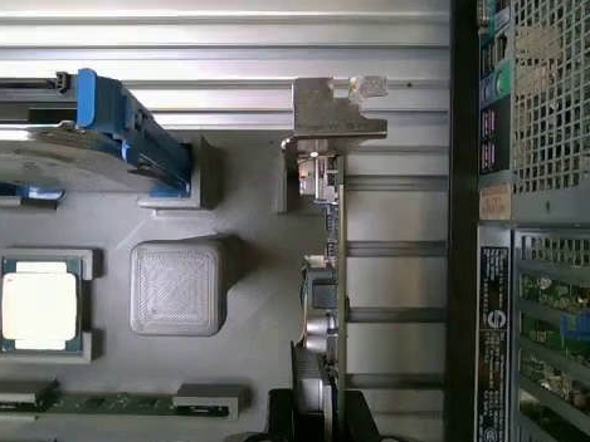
Is the computer case near (581, 59) nearer the camera than the grey tray near (254, 335), or is it the reverse? Answer in JSON.

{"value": "computer case"}

The grey tray near (254, 335) is how far from the computer case near (581, 59)? Report lengths in millimetres. Answer in JSON.

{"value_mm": 209}

What distance separates the CPU near (42, 303) from the camera? Report lengths in millimetres. Answer in JSON.

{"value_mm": 271}

